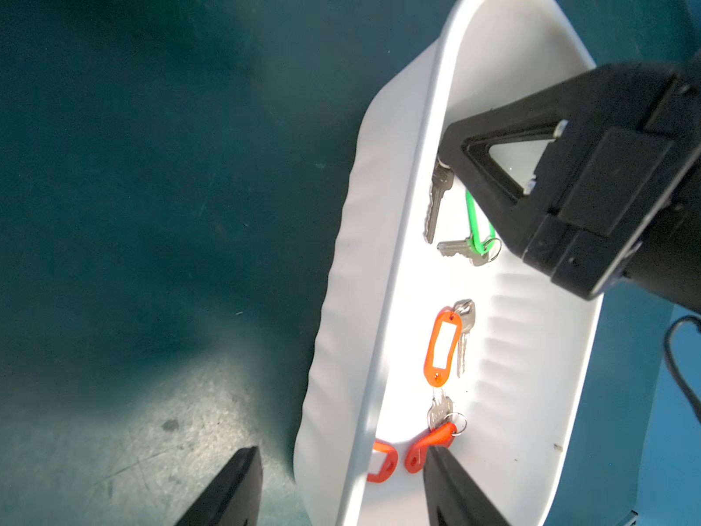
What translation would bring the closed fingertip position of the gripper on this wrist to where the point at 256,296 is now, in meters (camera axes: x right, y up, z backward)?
(-0.040, 0.041, -0.038)

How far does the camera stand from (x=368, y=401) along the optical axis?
81 millimetres

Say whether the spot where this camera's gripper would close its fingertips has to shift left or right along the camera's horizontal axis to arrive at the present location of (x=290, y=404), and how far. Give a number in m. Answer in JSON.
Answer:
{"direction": "left", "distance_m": 0.028}

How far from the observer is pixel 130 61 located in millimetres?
101

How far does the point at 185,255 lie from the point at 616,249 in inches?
5.72

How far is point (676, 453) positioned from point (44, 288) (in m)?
0.816

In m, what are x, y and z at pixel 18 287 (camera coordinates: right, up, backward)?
(-0.106, -0.007, -0.090)

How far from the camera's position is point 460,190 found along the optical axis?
0.599 ft

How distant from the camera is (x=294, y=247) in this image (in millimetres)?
138

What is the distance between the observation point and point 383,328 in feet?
0.267

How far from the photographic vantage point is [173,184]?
11.0 cm

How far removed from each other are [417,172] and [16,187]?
0.121m

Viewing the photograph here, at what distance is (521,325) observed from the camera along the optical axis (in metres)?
0.197

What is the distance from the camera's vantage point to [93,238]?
99 mm

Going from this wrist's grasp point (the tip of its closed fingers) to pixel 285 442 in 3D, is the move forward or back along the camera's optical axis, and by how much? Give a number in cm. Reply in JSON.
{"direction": "forward", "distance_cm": 5.3}

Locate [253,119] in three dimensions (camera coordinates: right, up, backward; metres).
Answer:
(-0.041, 0.055, -0.124)

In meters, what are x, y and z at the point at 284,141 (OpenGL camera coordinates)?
(-0.029, 0.049, -0.131)

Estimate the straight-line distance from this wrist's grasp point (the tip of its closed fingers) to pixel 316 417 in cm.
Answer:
3.7

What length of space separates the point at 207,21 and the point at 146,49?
2.4 cm

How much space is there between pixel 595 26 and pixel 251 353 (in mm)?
356

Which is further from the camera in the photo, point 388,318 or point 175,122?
point 175,122

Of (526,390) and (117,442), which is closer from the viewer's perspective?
(117,442)

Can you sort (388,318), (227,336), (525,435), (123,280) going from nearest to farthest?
(388,318), (123,280), (227,336), (525,435)

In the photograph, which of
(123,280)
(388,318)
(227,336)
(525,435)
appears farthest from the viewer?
(525,435)

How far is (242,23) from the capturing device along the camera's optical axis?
0.118m

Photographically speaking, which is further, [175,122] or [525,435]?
[525,435]

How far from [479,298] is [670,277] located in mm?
122
